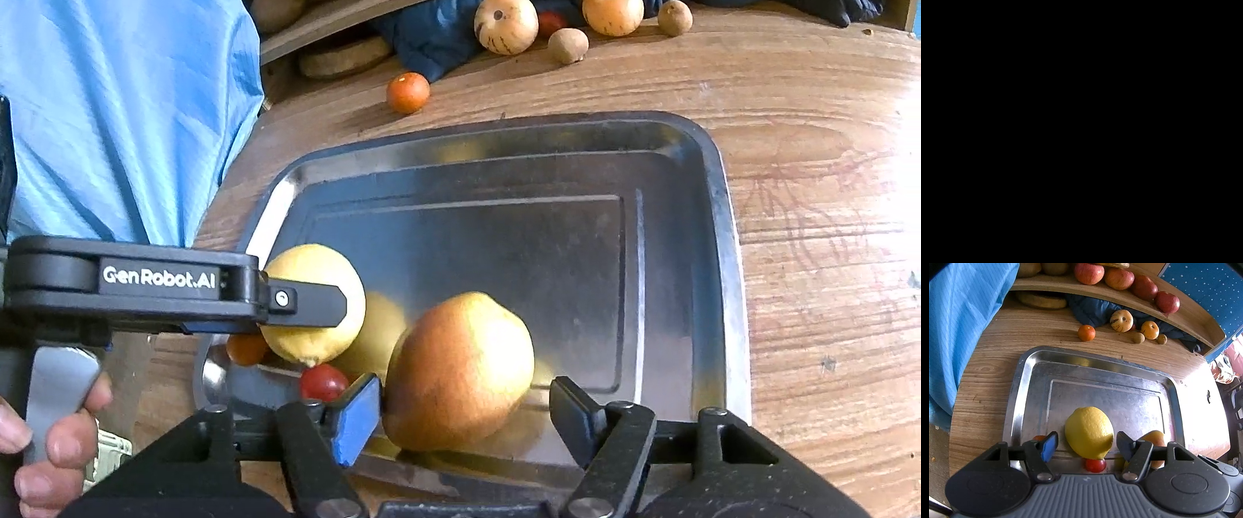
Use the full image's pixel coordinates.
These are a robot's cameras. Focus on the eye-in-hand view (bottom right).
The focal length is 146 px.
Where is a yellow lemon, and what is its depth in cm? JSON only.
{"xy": [1089, 431], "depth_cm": 14.2}
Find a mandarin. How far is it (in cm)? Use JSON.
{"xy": [1086, 332], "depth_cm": 23.8}
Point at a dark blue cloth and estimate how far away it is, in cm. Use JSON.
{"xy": [1091, 310], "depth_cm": 25.5}
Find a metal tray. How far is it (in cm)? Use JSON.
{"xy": [1020, 384], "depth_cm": 18.0}
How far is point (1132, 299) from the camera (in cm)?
26.3
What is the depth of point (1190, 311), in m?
0.331
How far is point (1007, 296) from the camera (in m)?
0.251
